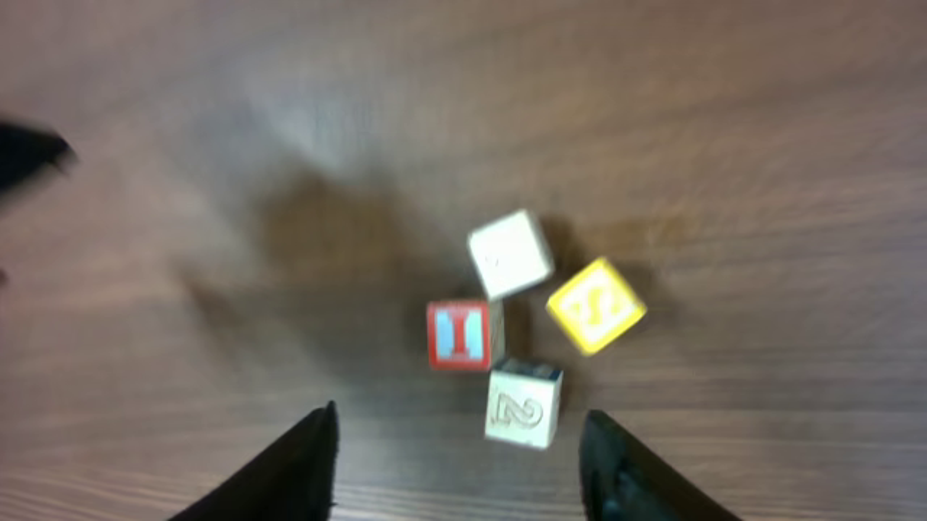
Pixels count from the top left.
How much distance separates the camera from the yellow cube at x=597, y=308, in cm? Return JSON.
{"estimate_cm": 19.6}
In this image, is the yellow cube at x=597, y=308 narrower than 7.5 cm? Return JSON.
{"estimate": true}
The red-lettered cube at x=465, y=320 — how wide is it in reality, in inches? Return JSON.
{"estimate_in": 1.4}
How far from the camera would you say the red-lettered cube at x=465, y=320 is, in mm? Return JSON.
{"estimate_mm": 215}
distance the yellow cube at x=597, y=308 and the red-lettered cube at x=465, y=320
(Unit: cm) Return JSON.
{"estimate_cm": 5.8}
